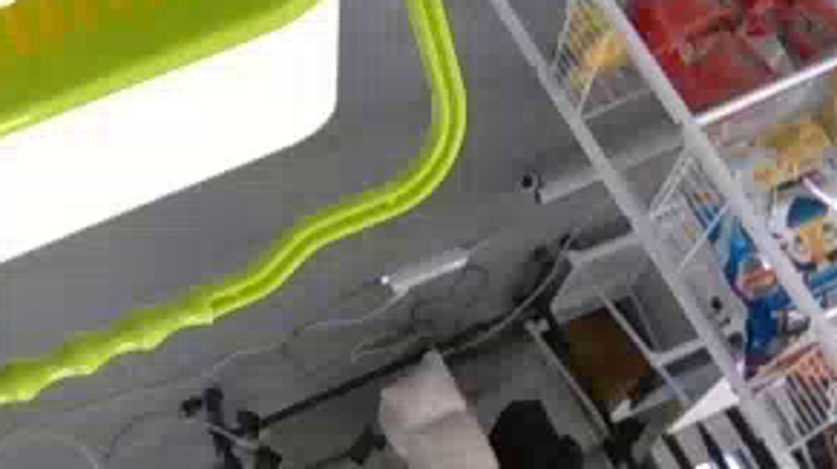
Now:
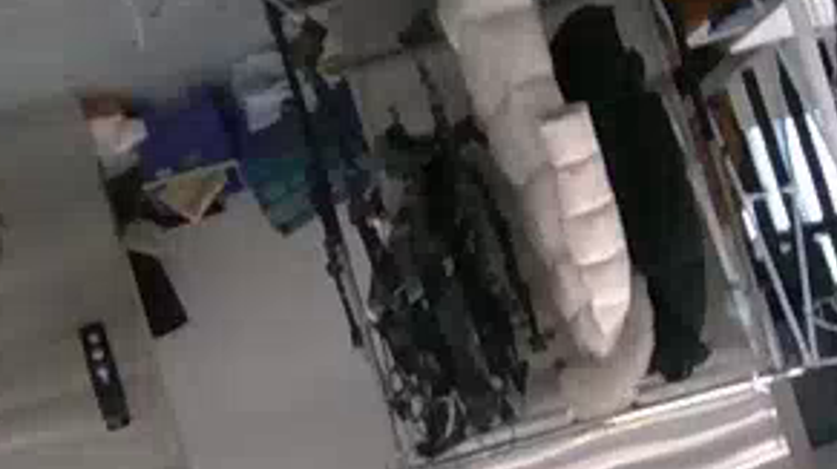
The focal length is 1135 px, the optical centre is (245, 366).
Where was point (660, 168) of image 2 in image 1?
out of view
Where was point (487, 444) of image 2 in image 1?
out of view
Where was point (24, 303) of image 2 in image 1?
out of view
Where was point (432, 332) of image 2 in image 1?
out of view
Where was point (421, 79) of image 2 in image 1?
out of view
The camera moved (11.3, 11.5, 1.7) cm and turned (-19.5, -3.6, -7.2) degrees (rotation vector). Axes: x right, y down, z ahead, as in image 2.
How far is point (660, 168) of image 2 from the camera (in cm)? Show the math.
In image 1: out of view, so can't triangulate
Estimated depth ≈ 310.2 cm
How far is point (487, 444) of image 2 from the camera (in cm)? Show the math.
In image 1: out of view, so can't triangulate
Estimated depth ≈ 351.4 cm
